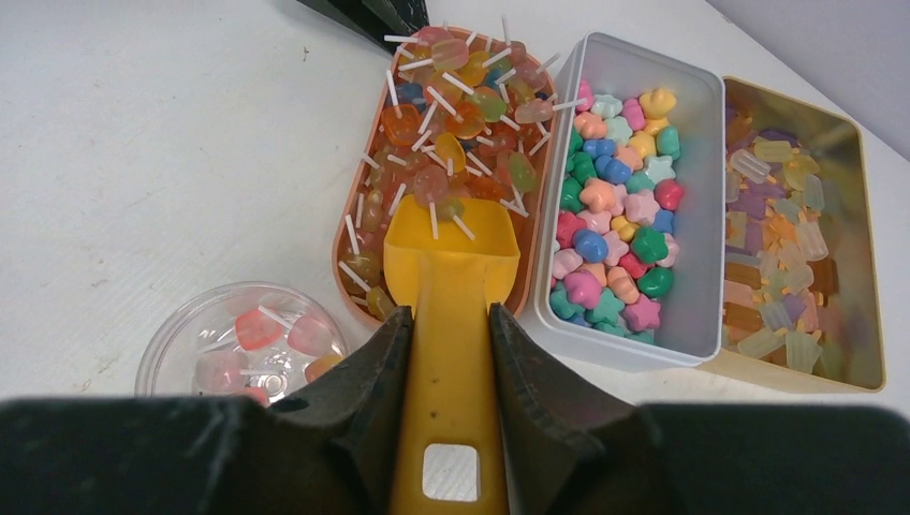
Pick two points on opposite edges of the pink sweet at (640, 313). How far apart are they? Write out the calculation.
Real size ≈ 2.2 cm
Edges: (624, 316), (659, 310)
Size in the image = √((659 - 624)² + (316 - 310)²) = 36 px
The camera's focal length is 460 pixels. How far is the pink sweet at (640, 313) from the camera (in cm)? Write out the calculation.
Distance = focal length · real size / size in the image = 460 · 2.2 / 36 = 28.1 cm
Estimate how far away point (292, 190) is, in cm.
27.6
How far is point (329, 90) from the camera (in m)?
0.300
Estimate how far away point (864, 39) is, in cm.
35.2
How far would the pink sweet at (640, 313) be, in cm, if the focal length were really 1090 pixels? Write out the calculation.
Distance = focal length · real size / size in the image = 1090 · 2.2 / 36 = 66.6 cm
